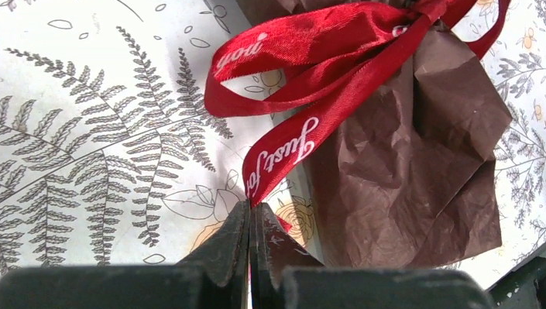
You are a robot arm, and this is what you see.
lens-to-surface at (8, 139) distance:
5 inches.
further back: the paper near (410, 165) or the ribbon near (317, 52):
The paper.
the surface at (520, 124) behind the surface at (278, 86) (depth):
4 inches.
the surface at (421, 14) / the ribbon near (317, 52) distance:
2 inches.
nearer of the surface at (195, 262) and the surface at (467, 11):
The surface at (195, 262).
